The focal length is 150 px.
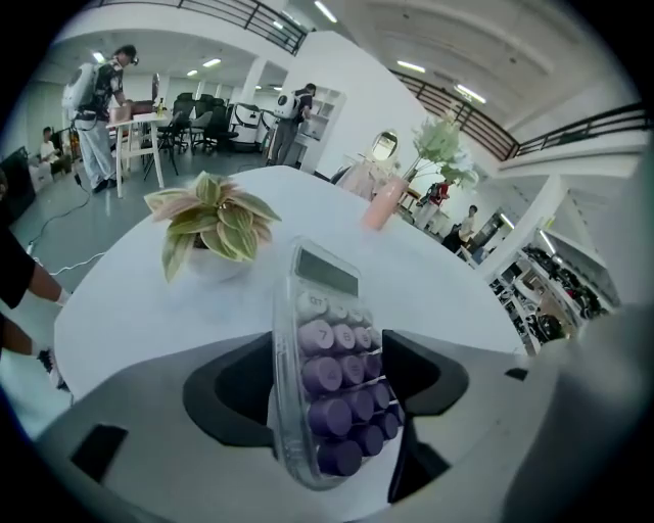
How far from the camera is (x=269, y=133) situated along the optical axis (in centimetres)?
271.5

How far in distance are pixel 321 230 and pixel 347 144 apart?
323.5 cm

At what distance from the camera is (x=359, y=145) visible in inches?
99.68

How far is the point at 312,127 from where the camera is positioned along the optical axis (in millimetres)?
2664

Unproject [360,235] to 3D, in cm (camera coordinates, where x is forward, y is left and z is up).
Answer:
(32.0, -6.4, 5.0)

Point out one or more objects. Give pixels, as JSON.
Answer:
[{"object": "calculator", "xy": [332, 337]}]

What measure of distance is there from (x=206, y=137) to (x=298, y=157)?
6.616 ft

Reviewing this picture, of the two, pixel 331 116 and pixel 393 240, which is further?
pixel 331 116

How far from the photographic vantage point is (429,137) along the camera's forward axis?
0.792 ft

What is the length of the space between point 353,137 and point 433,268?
3.18 meters

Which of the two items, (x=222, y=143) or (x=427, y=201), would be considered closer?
(x=222, y=143)

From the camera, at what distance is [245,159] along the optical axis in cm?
244.1

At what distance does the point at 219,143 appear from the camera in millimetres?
2343

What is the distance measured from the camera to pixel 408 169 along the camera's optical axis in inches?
94.78

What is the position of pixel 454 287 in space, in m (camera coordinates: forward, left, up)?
(0.367, -0.356, -0.082)

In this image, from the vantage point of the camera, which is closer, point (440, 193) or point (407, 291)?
point (407, 291)

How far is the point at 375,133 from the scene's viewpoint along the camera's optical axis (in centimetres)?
229.9

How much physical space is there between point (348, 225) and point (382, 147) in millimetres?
3013
